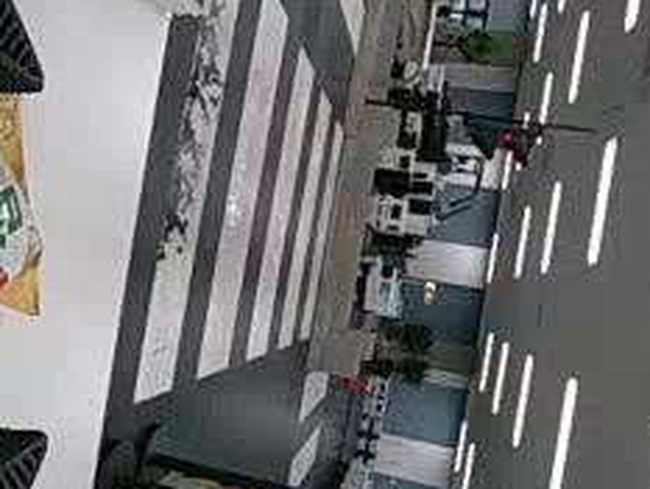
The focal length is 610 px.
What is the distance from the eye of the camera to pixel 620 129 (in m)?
6.163

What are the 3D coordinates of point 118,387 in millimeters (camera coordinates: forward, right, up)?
(2343, -828, -570)

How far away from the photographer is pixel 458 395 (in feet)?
49.074

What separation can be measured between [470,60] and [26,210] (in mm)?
15554

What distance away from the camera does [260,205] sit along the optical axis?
3915 millimetres

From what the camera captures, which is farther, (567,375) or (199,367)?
(567,375)

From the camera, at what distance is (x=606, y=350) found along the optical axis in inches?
213.65

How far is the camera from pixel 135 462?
252.6 cm

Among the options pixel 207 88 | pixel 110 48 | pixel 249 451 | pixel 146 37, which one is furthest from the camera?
pixel 249 451

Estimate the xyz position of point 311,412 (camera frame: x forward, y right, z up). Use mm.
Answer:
(7505, -191, -2082)

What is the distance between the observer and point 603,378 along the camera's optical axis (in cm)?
534.7

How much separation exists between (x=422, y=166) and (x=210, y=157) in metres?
7.592

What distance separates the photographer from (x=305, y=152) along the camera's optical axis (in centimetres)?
495.9

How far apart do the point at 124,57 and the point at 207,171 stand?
2.320m

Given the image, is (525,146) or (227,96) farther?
(525,146)

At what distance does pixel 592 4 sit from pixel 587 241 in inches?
146.54

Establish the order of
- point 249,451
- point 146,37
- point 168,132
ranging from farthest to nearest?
point 249,451 → point 168,132 → point 146,37

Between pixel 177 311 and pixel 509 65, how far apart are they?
13953 mm

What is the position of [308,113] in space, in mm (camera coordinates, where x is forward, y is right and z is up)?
(4816, -146, 1034)

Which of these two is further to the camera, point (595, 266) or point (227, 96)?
point (595, 266)

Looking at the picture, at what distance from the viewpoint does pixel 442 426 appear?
14923 millimetres

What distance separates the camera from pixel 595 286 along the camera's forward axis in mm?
6094

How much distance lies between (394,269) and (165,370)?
707.0 cm
